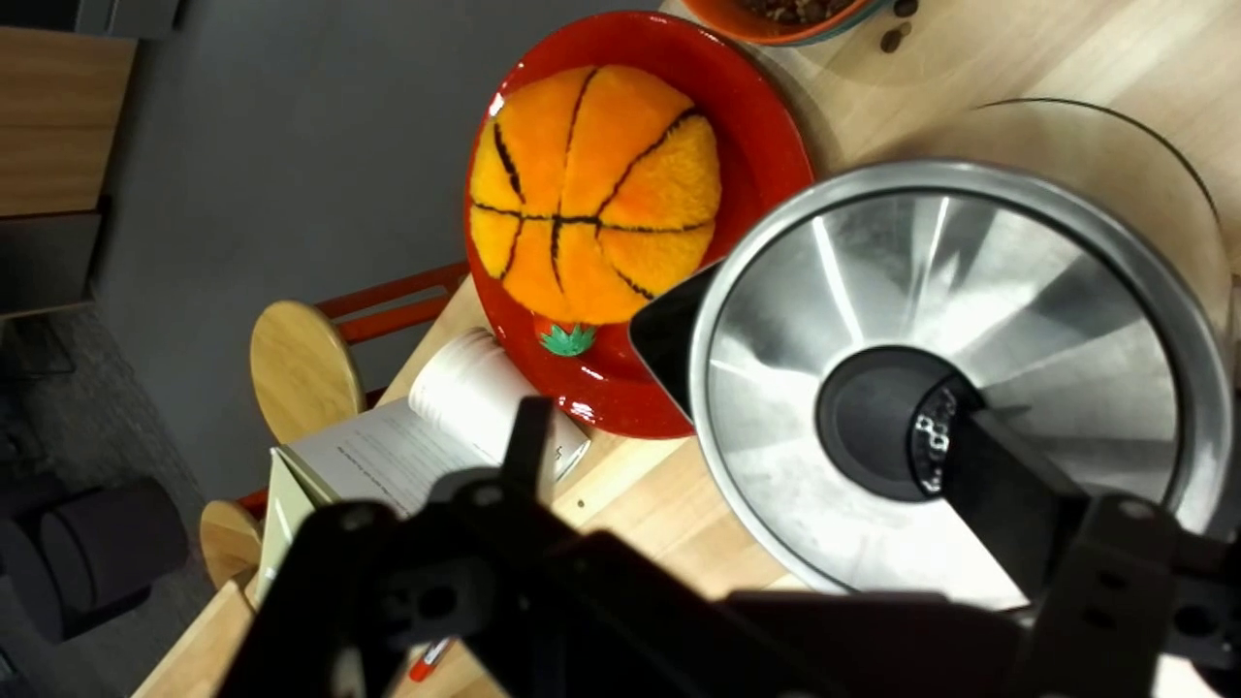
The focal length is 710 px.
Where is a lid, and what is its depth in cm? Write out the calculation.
Location: (903, 282)
Endpoints: (718, 483), (1178, 281)
Apparent size = √((1178 - 718)² + (483 - 281)²) = 502 px
Physical size ≈ 12.0 cm
Distance from the camera = focal length · physical size / apparent size = 710 · 12.0 / 502 = 17.0 cm
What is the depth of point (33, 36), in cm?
252.0
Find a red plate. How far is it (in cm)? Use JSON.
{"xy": [601, 386], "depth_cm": 48.4}
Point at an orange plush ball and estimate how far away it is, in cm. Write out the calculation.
Location: (596, 163)
Endpoints: (595, 67), (595, 324)
Apparent size = 324 - 67 = 257 px
Physical size ≈ 13.4 cm
Distance from the camera = focal length · physical size / apparent size = 710 · 13.4 / 257 = 37.0 cm
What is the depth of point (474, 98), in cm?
183.9
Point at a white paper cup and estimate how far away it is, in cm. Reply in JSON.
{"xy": [471, 386], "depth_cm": 48.7}
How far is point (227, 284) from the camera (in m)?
2.801
